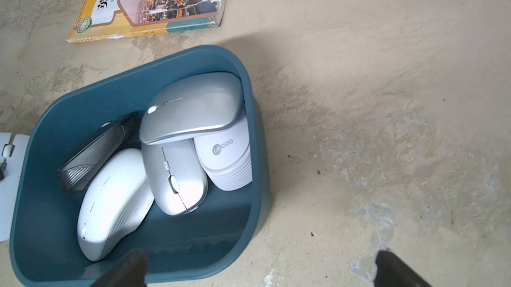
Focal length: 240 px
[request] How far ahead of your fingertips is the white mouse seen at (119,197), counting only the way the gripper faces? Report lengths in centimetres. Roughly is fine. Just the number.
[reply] 12
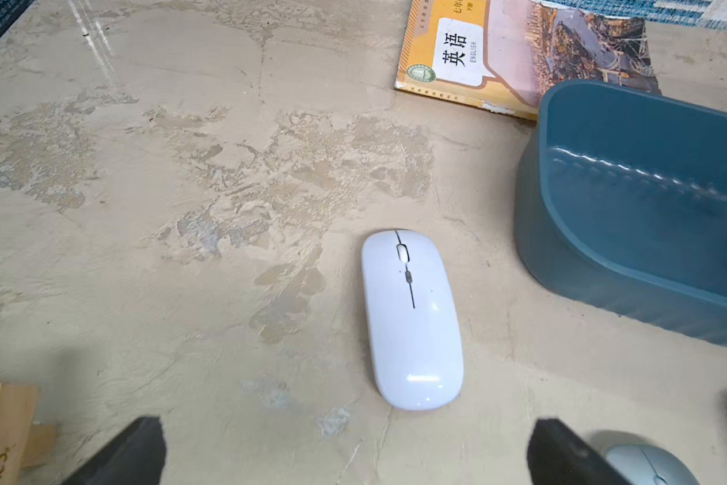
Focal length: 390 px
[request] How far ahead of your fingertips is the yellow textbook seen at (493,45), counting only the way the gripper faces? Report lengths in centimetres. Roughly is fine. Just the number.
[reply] 37
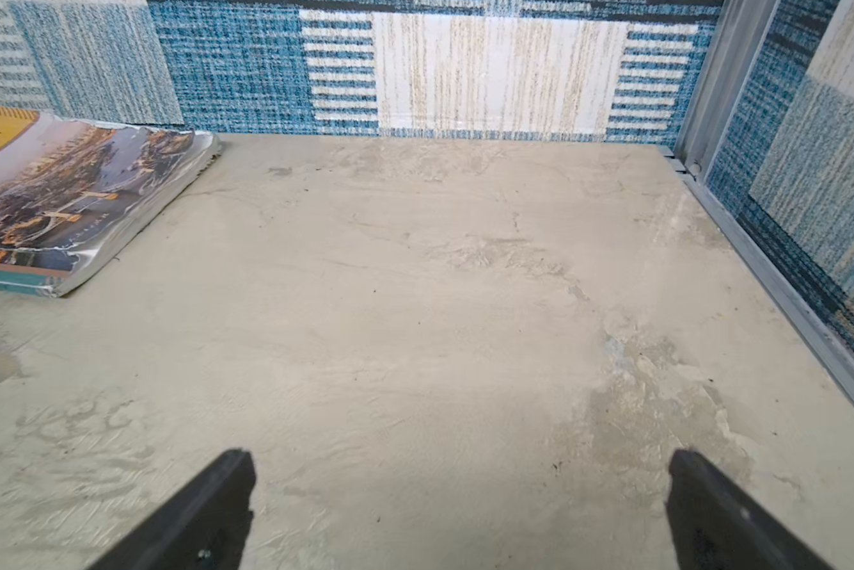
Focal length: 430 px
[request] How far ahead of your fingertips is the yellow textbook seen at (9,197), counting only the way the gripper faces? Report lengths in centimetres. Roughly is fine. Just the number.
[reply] 23
